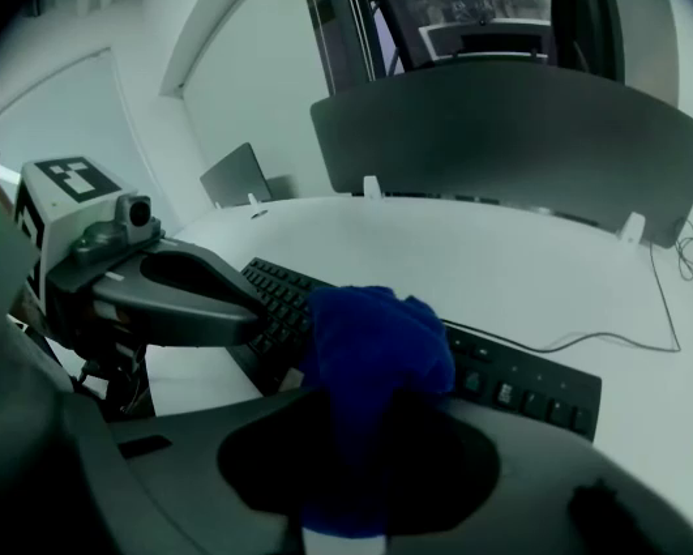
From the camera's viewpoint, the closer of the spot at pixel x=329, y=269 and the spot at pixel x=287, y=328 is the spot at pixel x=287, y=328.
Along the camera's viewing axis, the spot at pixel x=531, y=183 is 24.3 cm out.
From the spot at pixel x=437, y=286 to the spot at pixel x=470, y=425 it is 18.4 cm.
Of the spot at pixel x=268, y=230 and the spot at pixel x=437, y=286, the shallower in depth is the spot at pixel x=437, y=286.
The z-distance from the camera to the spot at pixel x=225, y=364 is 20.3 cm.
